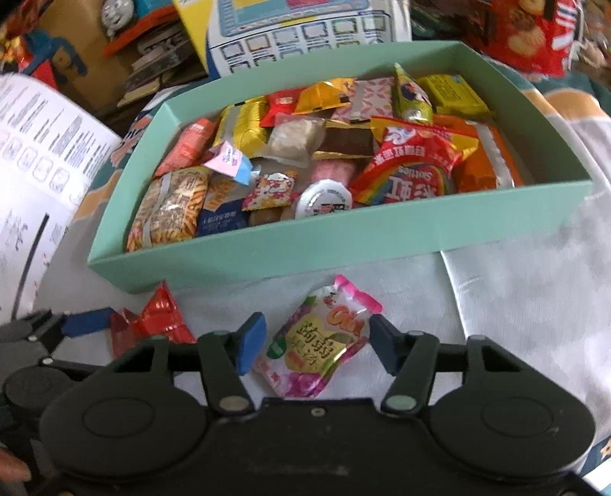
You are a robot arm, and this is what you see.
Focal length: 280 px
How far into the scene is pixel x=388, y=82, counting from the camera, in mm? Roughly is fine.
273 mm

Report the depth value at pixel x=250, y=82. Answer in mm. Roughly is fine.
287 mm

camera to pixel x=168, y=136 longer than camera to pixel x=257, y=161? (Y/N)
Y

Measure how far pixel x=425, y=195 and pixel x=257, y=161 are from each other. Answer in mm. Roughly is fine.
156 mm

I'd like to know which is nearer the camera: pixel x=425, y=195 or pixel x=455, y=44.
Pixel x=425, y=195

